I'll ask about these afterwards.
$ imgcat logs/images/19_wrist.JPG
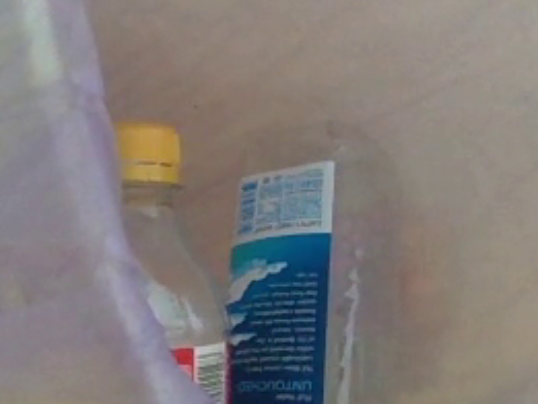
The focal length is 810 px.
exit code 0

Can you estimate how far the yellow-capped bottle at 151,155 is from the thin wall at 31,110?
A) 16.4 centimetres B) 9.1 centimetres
A)
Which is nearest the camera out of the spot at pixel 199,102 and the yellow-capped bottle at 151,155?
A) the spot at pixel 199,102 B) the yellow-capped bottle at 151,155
B)
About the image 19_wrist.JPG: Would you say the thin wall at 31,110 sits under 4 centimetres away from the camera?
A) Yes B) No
B)
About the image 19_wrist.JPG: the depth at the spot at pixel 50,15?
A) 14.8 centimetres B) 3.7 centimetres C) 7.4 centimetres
C)
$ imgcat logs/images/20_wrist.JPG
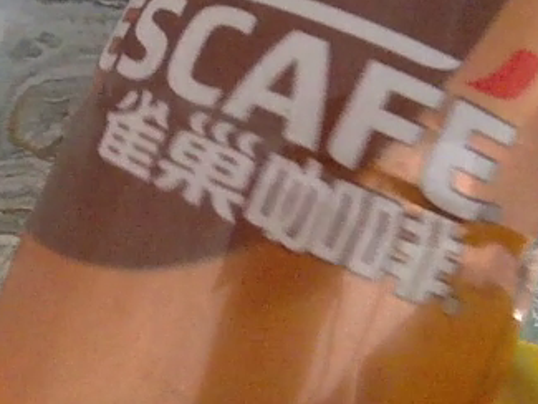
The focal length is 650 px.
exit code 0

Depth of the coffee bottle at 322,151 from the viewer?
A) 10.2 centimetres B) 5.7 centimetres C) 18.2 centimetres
B)
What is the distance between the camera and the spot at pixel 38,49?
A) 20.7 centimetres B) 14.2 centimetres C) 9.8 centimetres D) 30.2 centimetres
C)
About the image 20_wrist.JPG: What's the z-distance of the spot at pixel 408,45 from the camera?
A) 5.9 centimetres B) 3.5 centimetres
A)
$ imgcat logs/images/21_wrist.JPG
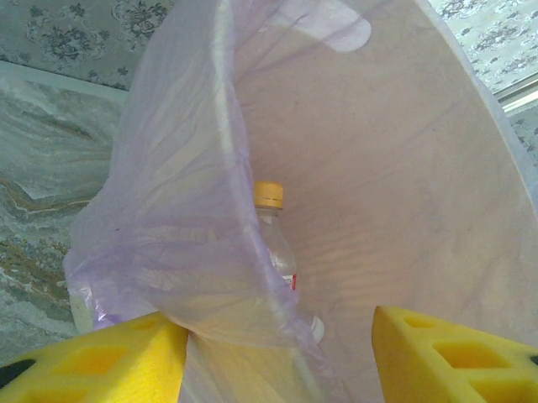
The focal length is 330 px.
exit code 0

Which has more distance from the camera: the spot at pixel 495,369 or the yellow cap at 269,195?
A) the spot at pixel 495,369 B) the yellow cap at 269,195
B)
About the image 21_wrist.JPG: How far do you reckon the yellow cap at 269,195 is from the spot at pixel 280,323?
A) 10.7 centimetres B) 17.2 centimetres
B)
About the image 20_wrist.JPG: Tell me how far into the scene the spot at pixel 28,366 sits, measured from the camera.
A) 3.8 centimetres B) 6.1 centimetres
B)
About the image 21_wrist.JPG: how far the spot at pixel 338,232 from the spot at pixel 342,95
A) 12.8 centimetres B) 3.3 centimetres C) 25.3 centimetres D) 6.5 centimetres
A)
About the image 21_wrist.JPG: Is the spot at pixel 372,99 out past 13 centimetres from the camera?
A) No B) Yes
B)
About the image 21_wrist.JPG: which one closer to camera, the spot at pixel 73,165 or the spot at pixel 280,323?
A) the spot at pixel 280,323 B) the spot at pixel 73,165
A)
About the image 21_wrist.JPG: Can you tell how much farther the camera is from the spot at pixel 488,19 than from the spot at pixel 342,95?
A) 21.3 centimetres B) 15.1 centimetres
B)
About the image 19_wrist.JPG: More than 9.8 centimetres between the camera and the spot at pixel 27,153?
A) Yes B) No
B)
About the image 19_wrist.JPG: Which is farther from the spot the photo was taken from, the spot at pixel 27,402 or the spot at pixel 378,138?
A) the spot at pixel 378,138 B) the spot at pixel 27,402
A)
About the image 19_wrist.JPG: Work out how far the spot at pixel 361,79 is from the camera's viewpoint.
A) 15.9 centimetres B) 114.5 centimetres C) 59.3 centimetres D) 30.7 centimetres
D)
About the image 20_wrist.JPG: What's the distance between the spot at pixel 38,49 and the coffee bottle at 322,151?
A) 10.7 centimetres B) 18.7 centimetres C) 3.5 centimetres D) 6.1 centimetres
D)
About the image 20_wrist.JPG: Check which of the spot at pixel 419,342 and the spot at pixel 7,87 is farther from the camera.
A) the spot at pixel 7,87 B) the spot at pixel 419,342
A)
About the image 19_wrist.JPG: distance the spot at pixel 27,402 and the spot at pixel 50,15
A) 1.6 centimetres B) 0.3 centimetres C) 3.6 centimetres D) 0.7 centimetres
C)
